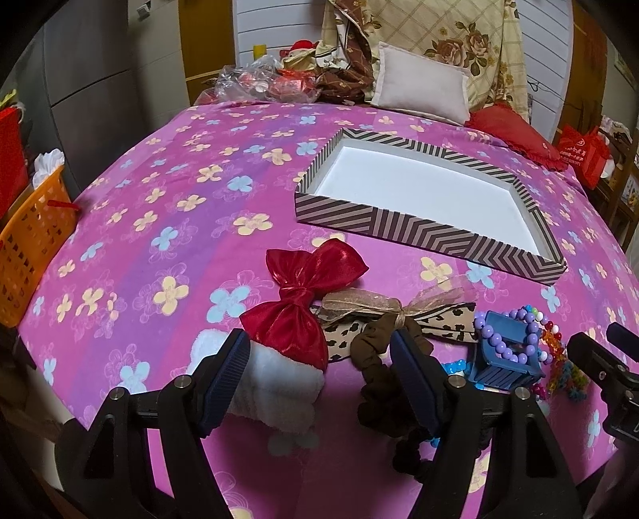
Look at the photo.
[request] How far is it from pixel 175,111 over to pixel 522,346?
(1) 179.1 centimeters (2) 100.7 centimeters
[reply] (1)
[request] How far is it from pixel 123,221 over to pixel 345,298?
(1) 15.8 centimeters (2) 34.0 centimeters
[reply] (2)
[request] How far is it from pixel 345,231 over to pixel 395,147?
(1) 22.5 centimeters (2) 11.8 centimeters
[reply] (1)
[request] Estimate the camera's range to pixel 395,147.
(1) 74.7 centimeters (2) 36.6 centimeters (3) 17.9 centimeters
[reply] (2)
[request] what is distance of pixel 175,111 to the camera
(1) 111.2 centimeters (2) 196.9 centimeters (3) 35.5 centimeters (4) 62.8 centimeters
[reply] (1)
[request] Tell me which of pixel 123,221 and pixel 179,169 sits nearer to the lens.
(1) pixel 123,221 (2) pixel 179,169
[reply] (1)
